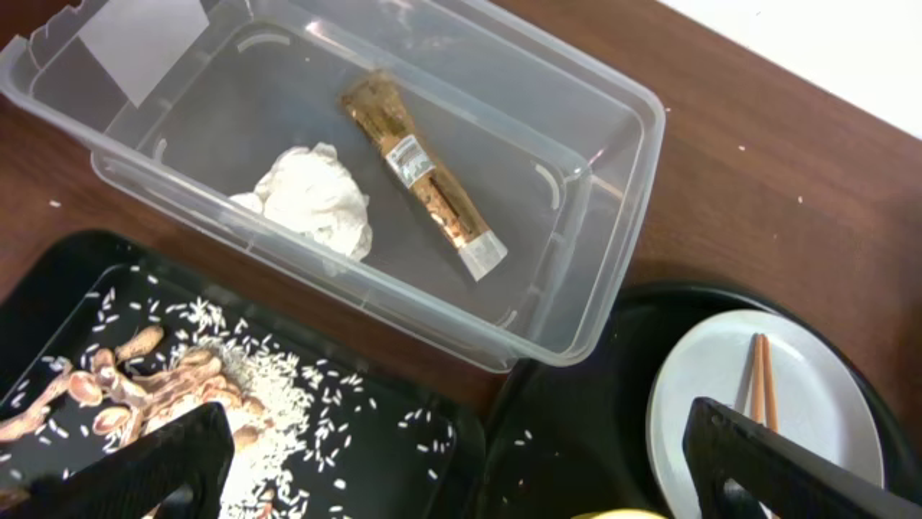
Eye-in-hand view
The black rectangular tray located at (x=94, y=264) is to the right of the end effector, true? Return a boolean. -> false
In the approach direction, what's the distance between the fingertips and the black rectangular tray located at (x=94, y=264)? Round it. -> 18 centimetres
